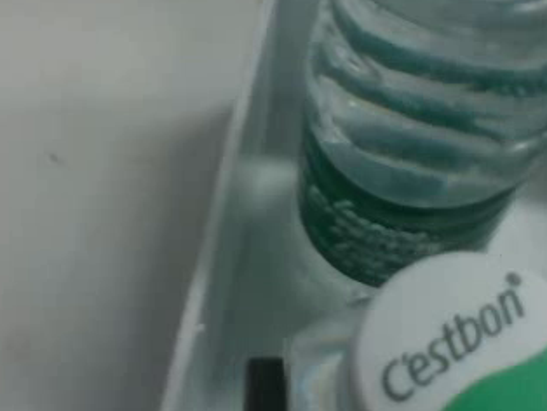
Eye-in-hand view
In three-dimensional space, how far apart are the point at column 119, row 54 and the point at column 115, row 80?
0.011m
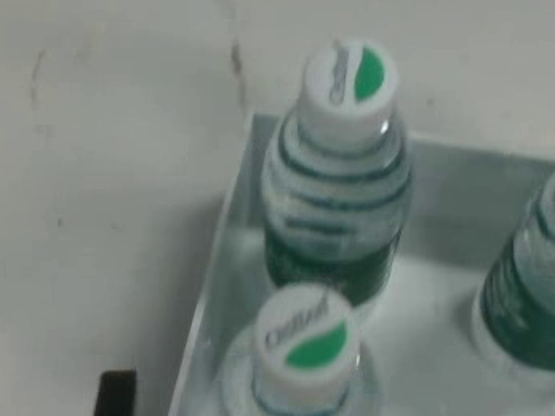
In three-dimensional space, how far apart are the box at column 210, row 309 and the point at column 496, row 79?
0.222m
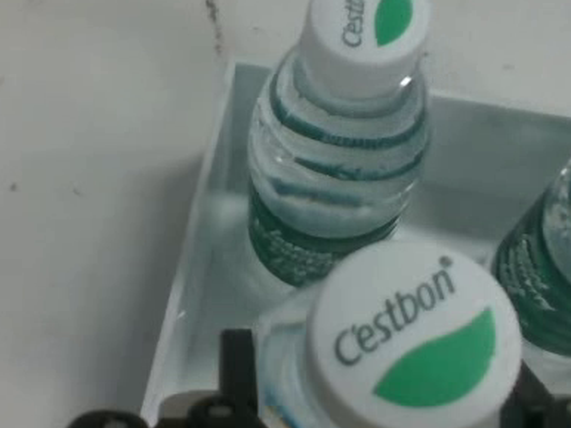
In three-dimensional space, how far apart are the point at column 196, row 270 and the round white cap at column 416, row 342?
0.231m
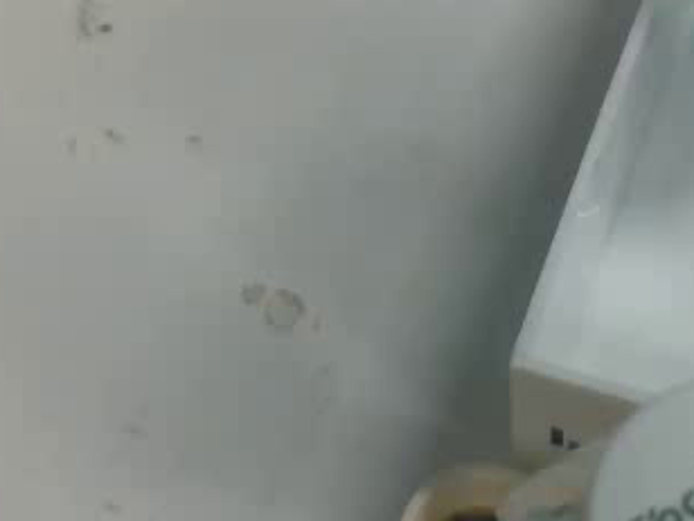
In three-dimensional space, how far apart are the point at column 37, row 231 and the box wall at column 616, row 253?
0.181m
